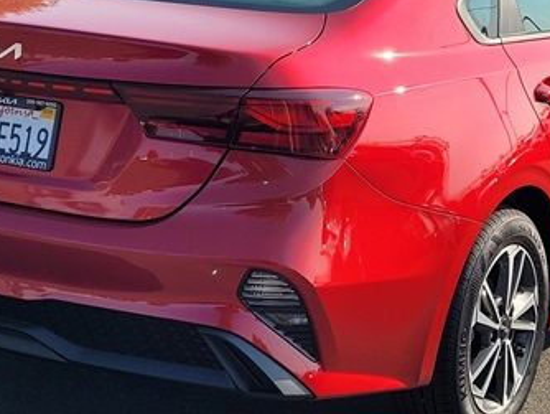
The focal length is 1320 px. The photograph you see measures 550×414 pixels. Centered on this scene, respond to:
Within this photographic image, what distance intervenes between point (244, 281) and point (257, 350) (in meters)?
0.17

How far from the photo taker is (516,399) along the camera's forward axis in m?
4.06

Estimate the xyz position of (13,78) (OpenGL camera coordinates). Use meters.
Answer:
(-0.67, 0.33, -3.39)

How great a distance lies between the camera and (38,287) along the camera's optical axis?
3380 mm

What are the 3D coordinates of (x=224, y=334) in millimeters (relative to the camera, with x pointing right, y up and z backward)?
(-122, -308, -3237)

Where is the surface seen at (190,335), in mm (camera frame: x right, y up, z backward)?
(-208, -315, -3272)

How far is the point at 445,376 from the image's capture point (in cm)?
367

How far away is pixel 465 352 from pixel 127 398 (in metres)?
1.16

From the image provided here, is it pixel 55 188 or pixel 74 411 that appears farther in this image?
pixel 74 411

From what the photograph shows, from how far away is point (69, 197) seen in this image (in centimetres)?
334

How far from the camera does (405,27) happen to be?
363 cm

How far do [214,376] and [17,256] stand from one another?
60cm

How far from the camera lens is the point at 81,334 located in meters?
3.38

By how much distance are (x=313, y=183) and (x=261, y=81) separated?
28 centimetres

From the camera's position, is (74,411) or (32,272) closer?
(32,272)

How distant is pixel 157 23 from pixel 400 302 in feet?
3.18

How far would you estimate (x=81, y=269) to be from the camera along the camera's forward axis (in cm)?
332

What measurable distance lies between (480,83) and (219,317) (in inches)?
42.3

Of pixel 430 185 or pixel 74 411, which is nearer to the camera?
pixel 430 185

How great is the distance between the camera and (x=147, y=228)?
129 inches

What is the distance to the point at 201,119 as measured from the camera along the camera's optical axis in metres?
3.23
